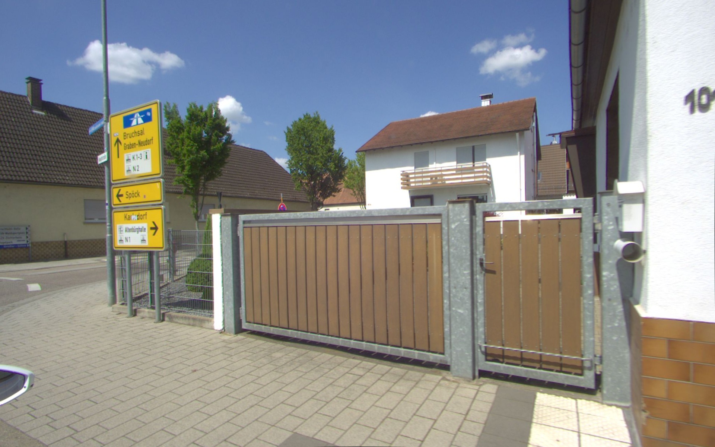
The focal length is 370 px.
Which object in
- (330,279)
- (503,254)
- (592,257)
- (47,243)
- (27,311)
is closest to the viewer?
(592,257)

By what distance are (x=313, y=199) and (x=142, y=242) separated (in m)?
29.1

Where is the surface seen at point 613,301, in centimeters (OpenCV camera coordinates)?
(307, 82, 439)

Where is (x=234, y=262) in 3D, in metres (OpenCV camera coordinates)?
(-1.70, 0.43, 5.02)

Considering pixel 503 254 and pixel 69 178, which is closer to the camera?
pixel 503 254

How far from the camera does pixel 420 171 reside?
23.4 meters

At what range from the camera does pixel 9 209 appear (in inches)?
691

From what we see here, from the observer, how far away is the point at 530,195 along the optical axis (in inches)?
917

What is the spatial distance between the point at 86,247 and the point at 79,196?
2715mm

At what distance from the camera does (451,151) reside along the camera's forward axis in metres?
22.4

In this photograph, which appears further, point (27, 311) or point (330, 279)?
point (27, 311)

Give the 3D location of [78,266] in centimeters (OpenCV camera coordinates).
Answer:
(-1154, 142, 1507)

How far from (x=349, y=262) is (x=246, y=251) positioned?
1.65 meters

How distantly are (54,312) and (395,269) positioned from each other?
6.44 metres

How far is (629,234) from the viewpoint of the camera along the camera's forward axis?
2.51 m

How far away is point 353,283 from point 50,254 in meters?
21.7

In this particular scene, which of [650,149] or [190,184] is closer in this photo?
[650,149]

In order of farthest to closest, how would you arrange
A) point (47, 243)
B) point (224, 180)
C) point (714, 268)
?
point (224, 180)
point (47, 243)
point (714, 268)

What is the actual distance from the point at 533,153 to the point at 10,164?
3072cm

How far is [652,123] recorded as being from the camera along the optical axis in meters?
2.28

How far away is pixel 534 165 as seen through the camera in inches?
1021

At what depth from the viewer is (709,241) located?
215 centimetres

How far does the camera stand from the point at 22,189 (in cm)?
1798
